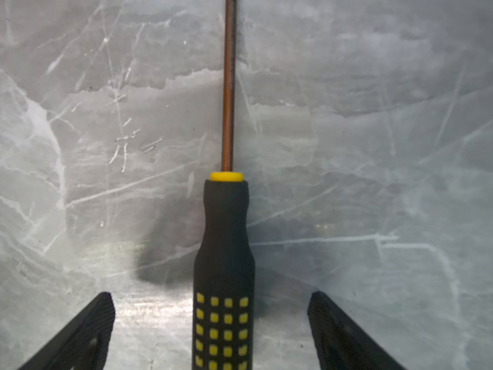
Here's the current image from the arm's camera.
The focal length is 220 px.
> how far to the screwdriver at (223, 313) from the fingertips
Distance is 1.4 centimetres.
